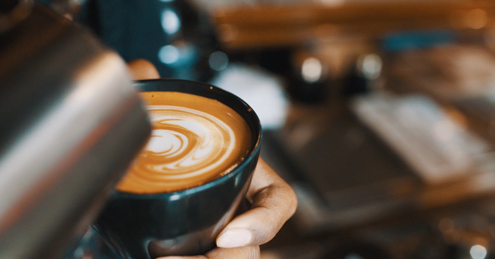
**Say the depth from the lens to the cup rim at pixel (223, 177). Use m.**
0.303 metres

